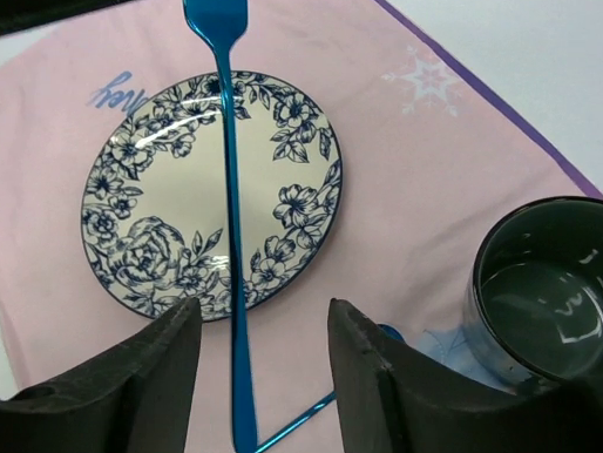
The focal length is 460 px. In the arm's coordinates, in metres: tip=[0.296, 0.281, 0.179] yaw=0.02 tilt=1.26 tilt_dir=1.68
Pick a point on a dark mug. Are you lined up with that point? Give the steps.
Dark mug: pixel (554, 286)
Going straight down, the gripper lands at: (338, 371)
Error right in the picture ≈ 0.135 m
Error up in the picture ≈ 0.043 m
Picture right, in the arm's axes = (cos(yaw), sin(yaw)) = (cos(0.02), sin(0.02)) = (1.000, 0.020)
Picture up, in the arm's axes = (-sin(yaw), cos(yaw)) = (-0.020, 1.000)
Move = error right × picture right + error up × picture up = 0.135 × (1.000, 0.020) + 0.043 × (-0.020, 1.000) = (0.134, 0.046) m
Target = tip + move = (0.296, 0.281) + (0.134, 0.046) = (0.430, 0.327) m
Length of the move = √(0.134² + 0.046²) = 0.142 m
Lined up (within 0.02 m)? 0.142 ≥ 0.02, so no
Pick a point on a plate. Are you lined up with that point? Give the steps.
Plate: pixel (155, 188)
Going straight down, the gripper lands at: (338, 371)
Error right in the picture ≈ -0.144 m
Error up in the picture ≈ 0.153 m
Picture right, in the arm's axes = (cos(yaw), sin(yaw)) = (cos(0.02), sin(0.02)) = (1.000, 0.020)
Picture up, in the arm's axes = (-sin(yaw), cos(yaw)) = (-0.020, 1.000)
Move = error right × picture right + error up × picture up = -0.144 × (1.000, 0.020) + 0.153 × (-0.020, 1.000) = (-0.147, 0.150) m
Target = tip + move = (0.296, 0.281) + (-0.147, 0.150) = (0.149, 0.431) m
Length of the move = √((-0.147)² + 0.150²) = 0.210 m
Lined up (within 0.02 m)? 0.210 ≥ 0.02, so no
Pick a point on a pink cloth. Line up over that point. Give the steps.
Pink cloth: pixel (419, 163)
Going straight down, the gripper lands at: (338, 371)
Error right in the picture ≈ 0.068 m
Error up in the picture ≈ 0.144 m
Picture right, in the arm's axes = (cos(yaw), sin(yaw)) = (cos(0.02), sin(0.02)) = (1.000, 0.020)
Picture up, in the arm's axes = (-sin(yaw), cos(yaw)) = (-0.020, 1.000)
Move = error right × picture right + error up × picture up = 0.068 × (1.000, 0.020) + 0.144 × (-0.020, 1.000) = (0.065, 0.145) m
Target = tip + move = (0.296, 0.281) + (0.065, 0.145) = (0.361, 0.426) m
Length of the move = √(0.065² + 0.145²) = 0.159 m
Lined up before moving (within 0.02 m)? 0.159 ≥ 0.02, so no
